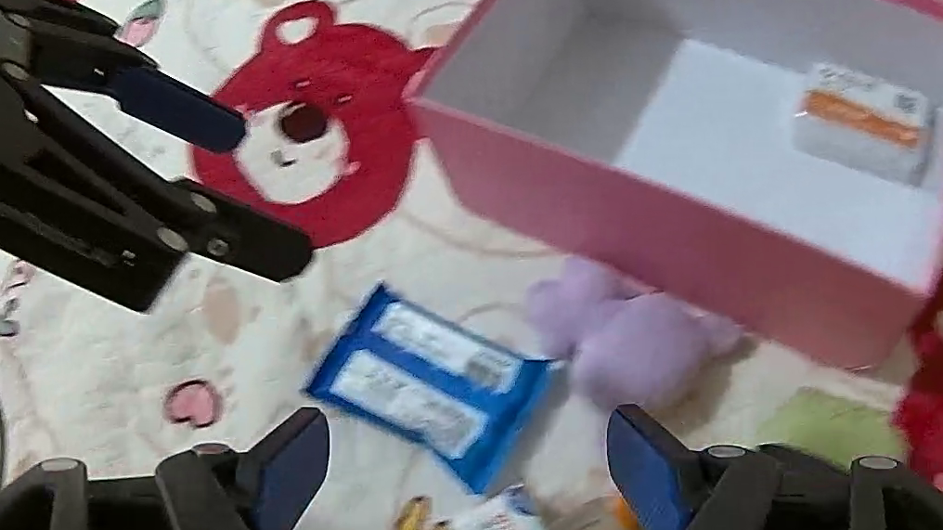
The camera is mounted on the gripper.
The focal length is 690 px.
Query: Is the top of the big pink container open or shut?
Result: It is open
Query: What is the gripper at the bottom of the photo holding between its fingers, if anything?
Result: Nothing
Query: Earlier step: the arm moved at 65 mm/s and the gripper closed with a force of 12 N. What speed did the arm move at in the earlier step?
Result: 65 mm/s
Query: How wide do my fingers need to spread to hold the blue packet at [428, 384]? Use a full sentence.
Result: Width-wise, the blue packet at [428, 384] comes in at 0.072 meters.
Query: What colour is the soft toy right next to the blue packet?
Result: Purple
